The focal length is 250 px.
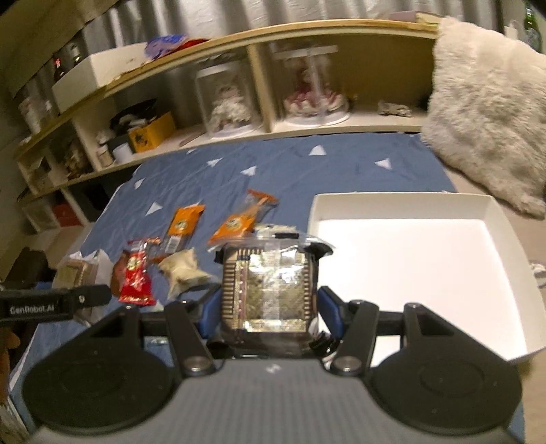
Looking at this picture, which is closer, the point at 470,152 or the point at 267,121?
the point at 470,152

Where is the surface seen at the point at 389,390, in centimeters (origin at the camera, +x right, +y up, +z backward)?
(2.6, -3.5, -4.4)

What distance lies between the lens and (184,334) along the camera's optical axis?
7.0 centimetres

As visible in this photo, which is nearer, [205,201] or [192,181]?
[205,201]

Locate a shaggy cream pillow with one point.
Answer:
(488,113)

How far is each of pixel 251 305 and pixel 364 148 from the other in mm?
514

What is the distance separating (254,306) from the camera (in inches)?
4.86

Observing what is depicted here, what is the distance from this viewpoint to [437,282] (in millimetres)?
290

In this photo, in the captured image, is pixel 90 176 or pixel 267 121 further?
pixel 90 176

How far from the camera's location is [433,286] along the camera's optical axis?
287 millimetres

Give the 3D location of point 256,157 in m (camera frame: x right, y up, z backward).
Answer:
(-0.039, 0.175, -0.579)

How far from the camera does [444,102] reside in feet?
1.329

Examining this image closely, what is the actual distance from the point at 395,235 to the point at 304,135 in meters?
0.391

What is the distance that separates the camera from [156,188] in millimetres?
564

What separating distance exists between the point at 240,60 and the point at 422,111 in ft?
1.873

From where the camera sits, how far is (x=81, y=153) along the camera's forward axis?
830 mm

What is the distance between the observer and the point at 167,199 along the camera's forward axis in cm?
52.5

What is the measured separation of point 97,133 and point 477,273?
1188mm
